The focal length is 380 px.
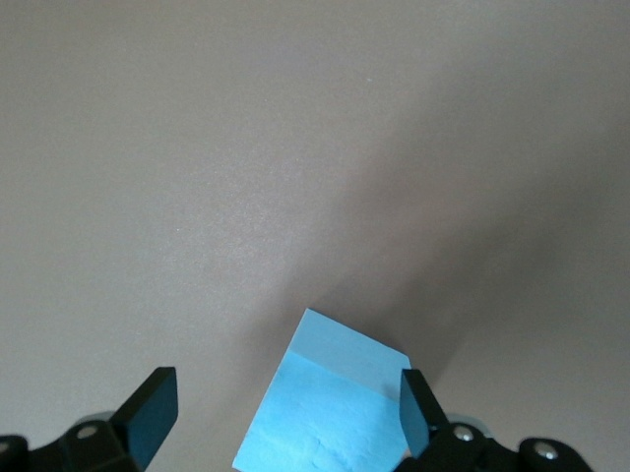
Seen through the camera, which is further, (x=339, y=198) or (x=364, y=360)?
(x=339, y=198)

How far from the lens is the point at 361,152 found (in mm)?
197

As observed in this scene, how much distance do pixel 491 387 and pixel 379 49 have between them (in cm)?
18.5

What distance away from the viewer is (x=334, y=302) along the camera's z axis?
0.205m

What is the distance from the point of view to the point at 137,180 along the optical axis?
8.36 inches

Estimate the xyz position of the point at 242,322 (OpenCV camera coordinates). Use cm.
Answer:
(-4.2, 4.7, 21.2)

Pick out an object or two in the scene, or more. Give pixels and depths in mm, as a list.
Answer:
- blue block [329, 409]: 150 mm

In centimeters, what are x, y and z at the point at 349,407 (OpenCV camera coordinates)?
(1.3, 6.7, 14.9)

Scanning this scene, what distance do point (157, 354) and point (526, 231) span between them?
21.2 centimetres

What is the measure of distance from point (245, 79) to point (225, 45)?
2.1 cm

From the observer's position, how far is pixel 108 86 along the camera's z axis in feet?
0.688

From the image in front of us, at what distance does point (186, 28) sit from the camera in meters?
0.202

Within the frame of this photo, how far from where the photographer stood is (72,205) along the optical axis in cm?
21.8

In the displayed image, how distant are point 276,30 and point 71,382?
23.5cm

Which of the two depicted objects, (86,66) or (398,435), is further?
(86,66)

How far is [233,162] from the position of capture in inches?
8.08

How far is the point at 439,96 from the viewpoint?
0.191 m

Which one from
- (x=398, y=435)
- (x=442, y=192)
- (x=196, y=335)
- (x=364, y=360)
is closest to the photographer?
(x=398, y=435)
